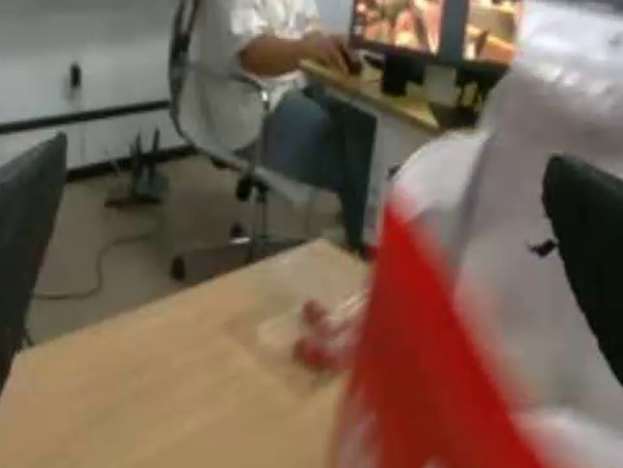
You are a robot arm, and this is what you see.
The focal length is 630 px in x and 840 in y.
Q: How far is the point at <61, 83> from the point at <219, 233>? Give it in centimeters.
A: 94.3 centimeters
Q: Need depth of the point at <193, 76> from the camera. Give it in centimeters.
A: 226.8 centimeters
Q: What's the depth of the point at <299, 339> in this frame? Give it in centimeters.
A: 71.5 centimeters
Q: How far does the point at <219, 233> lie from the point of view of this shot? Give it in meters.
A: 2.960 meters
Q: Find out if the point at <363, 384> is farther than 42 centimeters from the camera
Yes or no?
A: no
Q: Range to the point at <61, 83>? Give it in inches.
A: 115.0 inches
